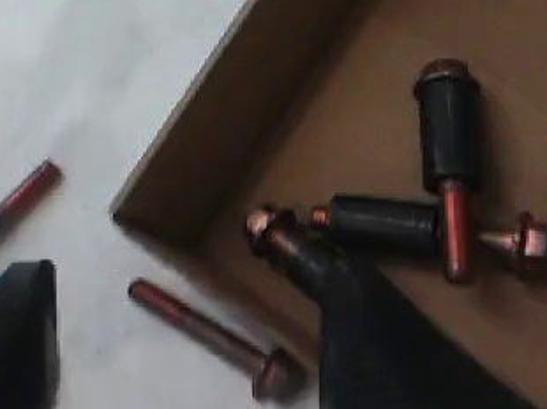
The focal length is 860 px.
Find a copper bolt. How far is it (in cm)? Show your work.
Position in the image: (276, 374)
Endpoints: (162, 288), (295, 395)
Apparent size = sqrt((295 - 162)**2 + (395 - 288)**2) = 171 px
True size ~ 5.9 cm
Depth = focal length * true size / apparent size = 860 * 5.9 / 171 = 29.7 cm
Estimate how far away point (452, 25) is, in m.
0.292
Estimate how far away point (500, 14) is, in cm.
28.5
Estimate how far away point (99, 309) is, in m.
0.319
